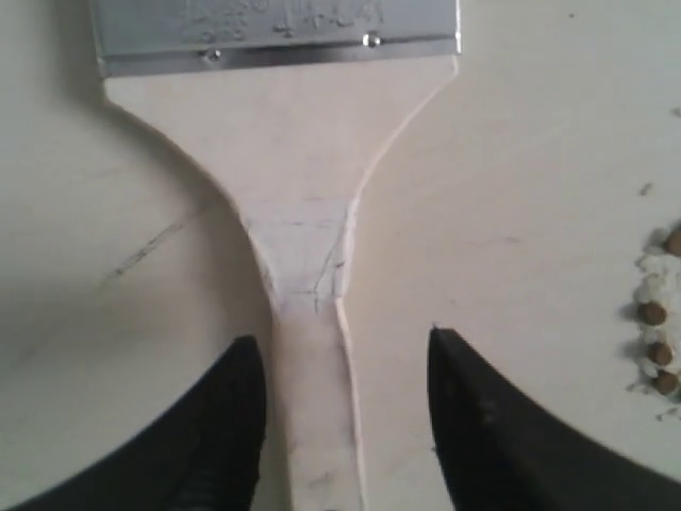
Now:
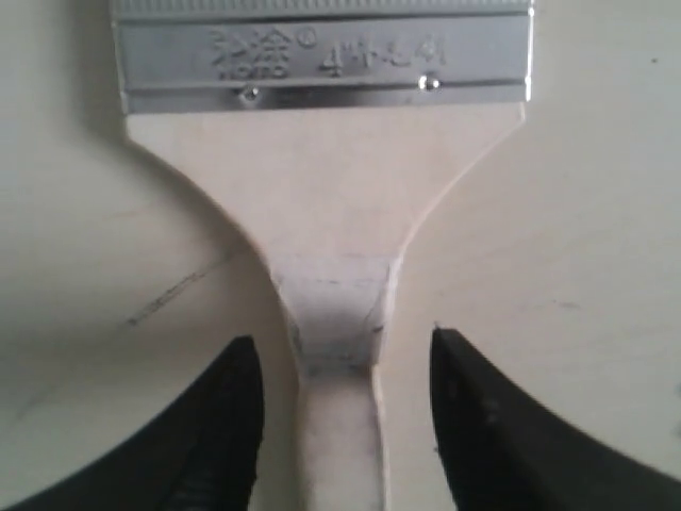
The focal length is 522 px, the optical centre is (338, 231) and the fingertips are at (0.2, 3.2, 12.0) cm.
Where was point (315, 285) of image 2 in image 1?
[282, 227]
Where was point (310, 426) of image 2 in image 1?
[284, 354]
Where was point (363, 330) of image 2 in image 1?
[327, 266]
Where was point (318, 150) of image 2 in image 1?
[277, 105]
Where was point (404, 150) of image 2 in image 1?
[354, 102]
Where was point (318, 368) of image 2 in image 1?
[288, 302]
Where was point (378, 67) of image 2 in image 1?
[325, 28]
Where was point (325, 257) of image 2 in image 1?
[289, 201]
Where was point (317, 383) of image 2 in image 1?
[288, 315]
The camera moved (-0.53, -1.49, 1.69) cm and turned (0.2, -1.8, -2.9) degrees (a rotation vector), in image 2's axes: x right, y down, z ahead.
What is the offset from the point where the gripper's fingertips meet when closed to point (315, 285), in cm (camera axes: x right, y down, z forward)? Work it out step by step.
Same point in image 1: (282, 227)
Lens distortion: small
Without the rotation = (282, 227) rotated by (-0.2, 1.8, 2.9) degrees = (299, 226)
Disparity in y = 226 - 285 = -59 px
Pixels from centre = 226 - 231 = -5 px
Depth = (focal length × move down - pixels from centre × move ahead) / disparity = (522 × (-1.49) - (-5) × 1.69) / (-59) = (-777.78 - (-8.45)) / (-59) = -769.33 / (-59) = 13.0 cm
Right of the camera = (x - centre x) × depth / focal length = (315 - 338) × 13.0 / 522 = -0.6 cm
Down from the camera = (y - centre y) × depth / focal length = (285 - 231) × 13.0 / 522 = 1.3 cm
Offset = (right, down, depth) - fingertips = (-0.6, 1.3, 13.0) - (0.2, 3.2, 12.0) = (-0.8, -1.9, 1.0) cm
Between the fingers? no
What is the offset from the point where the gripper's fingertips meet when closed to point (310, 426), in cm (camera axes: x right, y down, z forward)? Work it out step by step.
Same point in image 1: (284, 354)
Lens distortion: small
Without the rotation = (284, 354) rotated by (-0.2, 1.8, 2.9) degrees = (294, 353)
Disparity in y = 353 - 426 = -73 px
Pixels from centre = 353 - 231 = 122 px
Depth = (focal length × move down - pixels from centre × move ahead) / disparity = (522 × (-1.49) - 122 × 1.69) / (-73) = (-777.78 - 206.18) / (-73) = -983.96 / (-73) = 13.5 cm
Right of the camera = (x - centre x) × depth / focal length = (310 - 338) × 13.5 / 522 = -0.7 cm
Down from the camera = (y - centre y) × depth / focal length = (426 - 231) × 13.5 / 522 = 5.0 cm
Offset = (right, down, depth) - fingertips = (-0.7, 5.0, 13.5) - (0.2, 3.2, 12.0) = (-0.9, 1.8, 1.5) cm
Between the fingers? no
